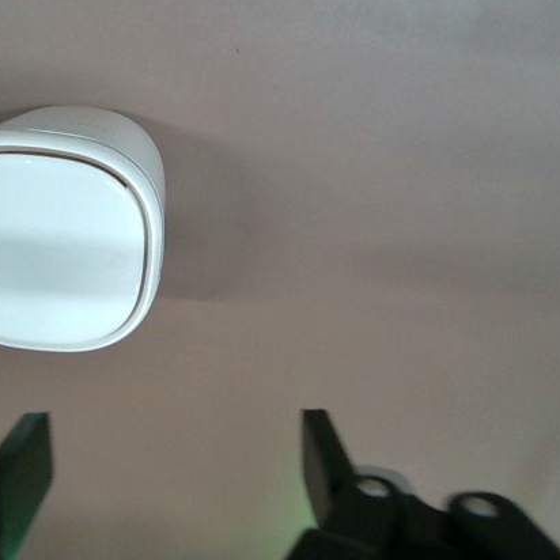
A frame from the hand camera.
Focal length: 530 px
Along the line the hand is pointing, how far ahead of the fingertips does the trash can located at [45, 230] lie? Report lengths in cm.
Around 13.4 cm.
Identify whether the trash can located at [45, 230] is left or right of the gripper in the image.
Left.
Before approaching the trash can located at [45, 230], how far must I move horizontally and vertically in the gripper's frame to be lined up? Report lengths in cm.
8.2 cm left / 3.9 cm up.
